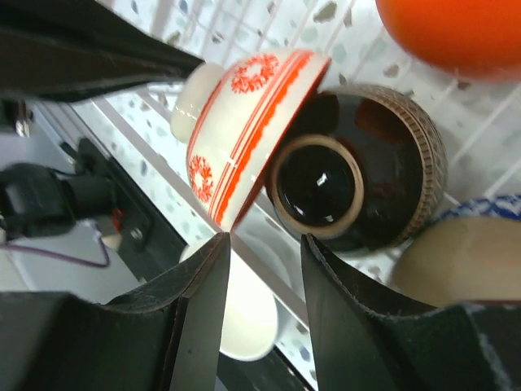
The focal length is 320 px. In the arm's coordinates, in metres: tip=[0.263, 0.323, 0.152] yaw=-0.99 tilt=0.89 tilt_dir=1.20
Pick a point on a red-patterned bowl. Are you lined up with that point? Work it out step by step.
Red-patterned bowl: at (234, 113)
Spot straight below the gripper: (296, 225)
Error right in the picture ≈ -0.010 m
Error up in the picture ≈ 0.057 m
Picture right, in the arm's axes = (cos(yaw), sin(yaw)) = (cos(-0.99), sin(-0.99)) = (0.549, -0.836)
Picture up, in the arm's axes = (-sin(yaw), cos(yaw)) = (0.836, 0.549)
Move = error right × picture right + error up × picture up = -0.010 × (0.549, -0.836) + 0.057 × (0.836, 0.549) = (0.042, 0.040) m
New position = tip + move = (0.263, 0.323) + (0.042, 0.040) = (0.305, 0.363) m
Length of the move = √(0.042² + 0.040²) = 0.058 m
Lined up (within 0.02 m)? 0.058 ≥ 0.02, so no
